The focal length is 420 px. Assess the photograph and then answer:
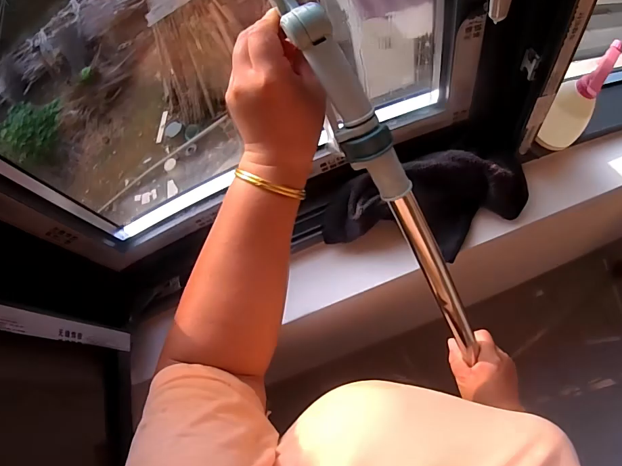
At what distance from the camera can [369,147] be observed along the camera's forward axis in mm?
323

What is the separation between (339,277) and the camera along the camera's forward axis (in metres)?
0.583

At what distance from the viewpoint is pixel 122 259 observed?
55.2 cm

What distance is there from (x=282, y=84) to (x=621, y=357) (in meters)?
2.013

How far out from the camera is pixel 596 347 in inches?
62.11

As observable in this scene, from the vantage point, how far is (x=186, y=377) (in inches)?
12.18

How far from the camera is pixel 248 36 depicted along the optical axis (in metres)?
0.289

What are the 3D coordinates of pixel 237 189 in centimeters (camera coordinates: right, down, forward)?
(-6.1, -3.7, 34.2)

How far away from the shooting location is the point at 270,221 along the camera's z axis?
1.116 feet

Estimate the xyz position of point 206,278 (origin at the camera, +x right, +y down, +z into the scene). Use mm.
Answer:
(-89, 37, 343)

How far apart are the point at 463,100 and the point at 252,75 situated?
1.077ft

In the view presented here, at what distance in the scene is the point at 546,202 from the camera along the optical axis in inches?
21.78

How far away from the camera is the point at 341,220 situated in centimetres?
56.0

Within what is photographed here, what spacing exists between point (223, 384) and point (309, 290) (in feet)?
0.949

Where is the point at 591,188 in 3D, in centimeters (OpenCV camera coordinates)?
(43.8, -8.8, 54.9)
